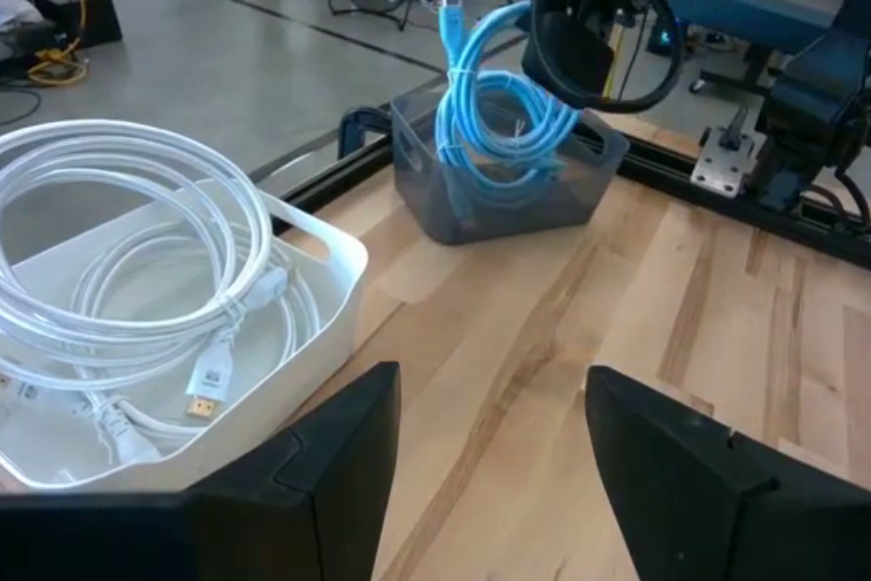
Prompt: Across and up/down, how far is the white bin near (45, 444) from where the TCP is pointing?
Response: 21.9 cm left; 10.9 cm down

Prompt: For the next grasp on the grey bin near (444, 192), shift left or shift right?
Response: left

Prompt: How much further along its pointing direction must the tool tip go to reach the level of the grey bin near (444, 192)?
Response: about 35.1 cm

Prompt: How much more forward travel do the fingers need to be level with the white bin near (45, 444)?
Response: about 13.0 cm

